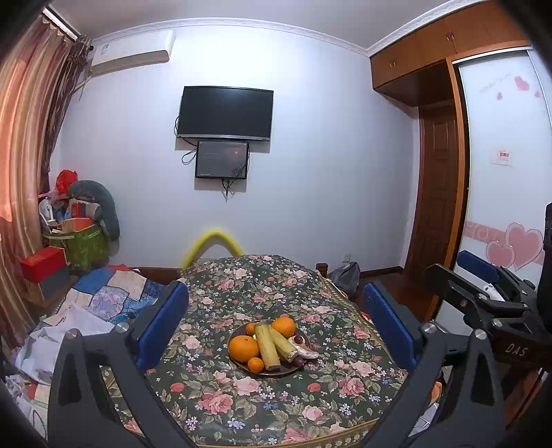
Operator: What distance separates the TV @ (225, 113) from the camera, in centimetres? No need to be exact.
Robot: 144 centimetres.
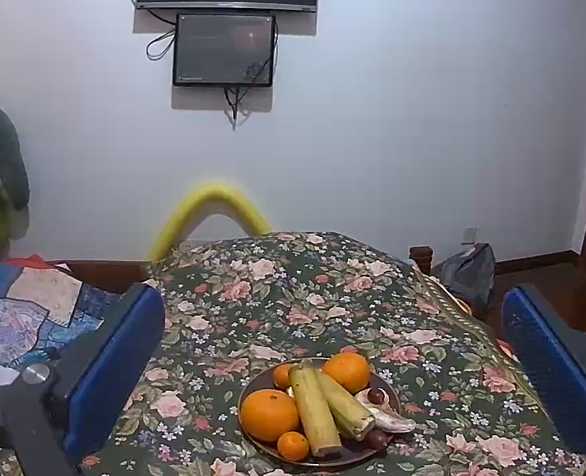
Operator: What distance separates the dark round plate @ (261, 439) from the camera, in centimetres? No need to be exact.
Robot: 42 centimetres.
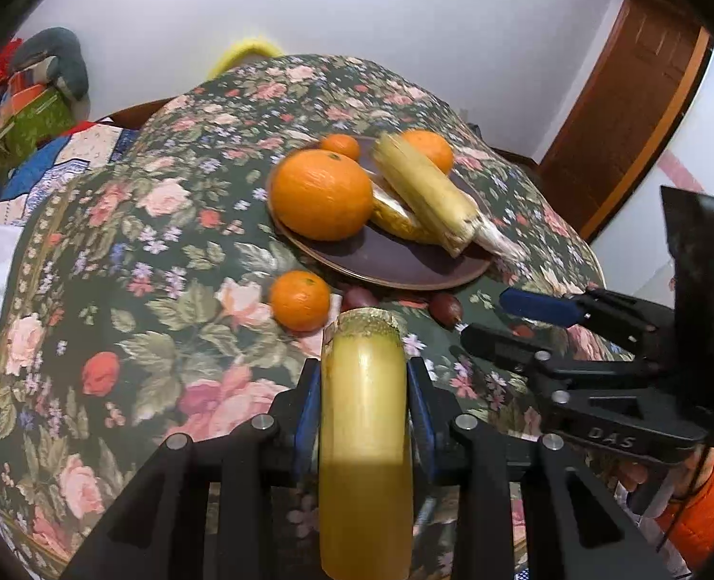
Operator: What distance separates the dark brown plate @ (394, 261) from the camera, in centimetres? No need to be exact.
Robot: 20 centimetres.
